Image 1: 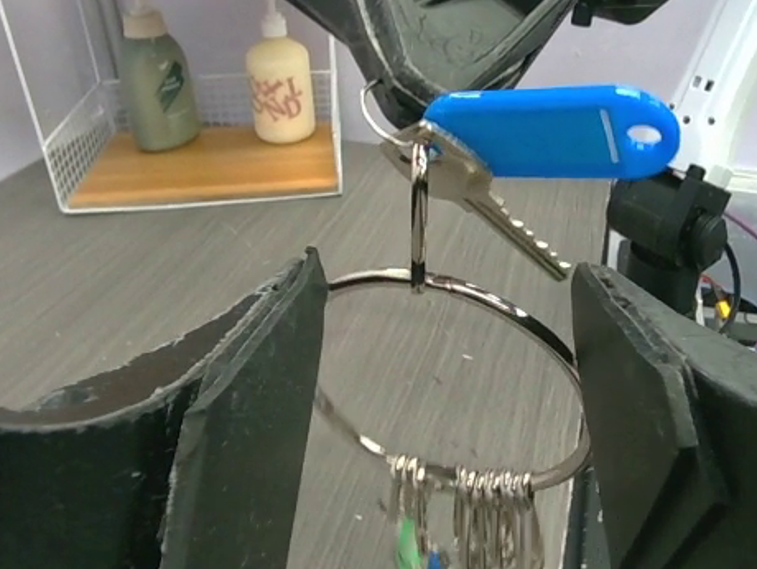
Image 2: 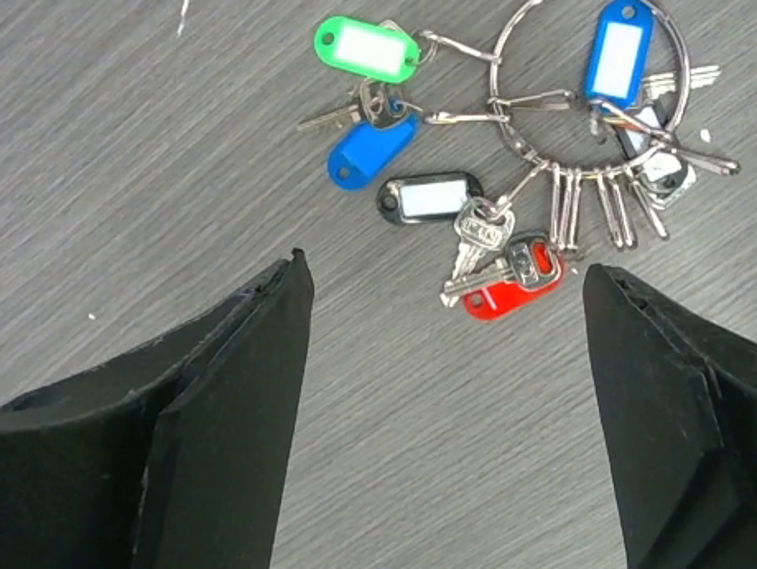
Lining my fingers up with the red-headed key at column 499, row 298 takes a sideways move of 18 millimeters right.
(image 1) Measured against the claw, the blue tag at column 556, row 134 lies right.
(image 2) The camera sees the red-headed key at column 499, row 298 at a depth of 291 millimeters.
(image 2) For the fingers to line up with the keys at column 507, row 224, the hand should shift 22 millimeters right.
